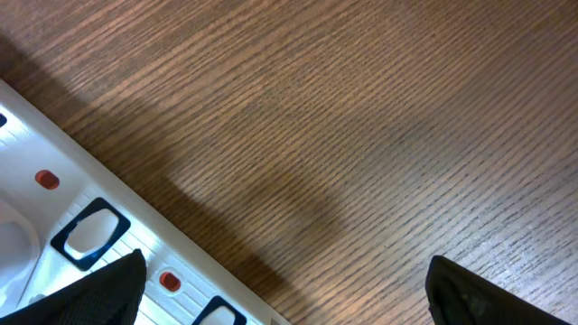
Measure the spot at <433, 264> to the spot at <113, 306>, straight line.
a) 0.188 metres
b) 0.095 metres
b
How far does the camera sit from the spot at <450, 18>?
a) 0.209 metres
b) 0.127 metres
b
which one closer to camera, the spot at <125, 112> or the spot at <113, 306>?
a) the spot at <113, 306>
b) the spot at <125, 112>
a
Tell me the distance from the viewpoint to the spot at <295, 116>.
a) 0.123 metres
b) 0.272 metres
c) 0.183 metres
a
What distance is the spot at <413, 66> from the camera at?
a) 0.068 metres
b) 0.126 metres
b
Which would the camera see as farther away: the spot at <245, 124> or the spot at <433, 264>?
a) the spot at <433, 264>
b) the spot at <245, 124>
b
